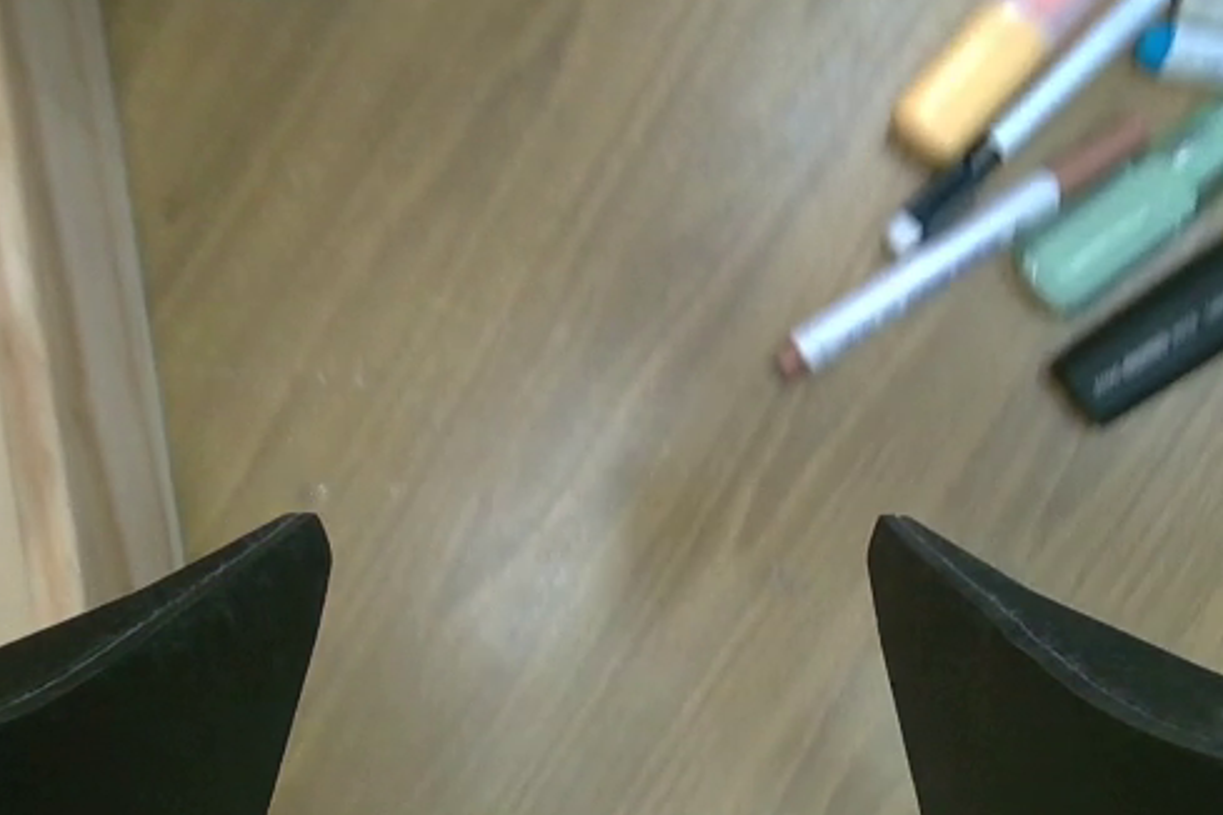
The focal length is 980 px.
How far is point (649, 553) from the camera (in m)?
0.301
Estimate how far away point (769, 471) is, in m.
0.297
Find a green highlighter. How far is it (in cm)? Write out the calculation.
Position in the image: (1076, 258)
Edges: (1136, 164), (1184, 228)
Size in the image = √((1184 − 1136)² + (228 − 164)²) = 80 px
Real size ≈ 2.2 cm
Depth = focal length × real size / size in the image = 980 × 2.2 / 80 = 26.9 cm
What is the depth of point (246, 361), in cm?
31.8
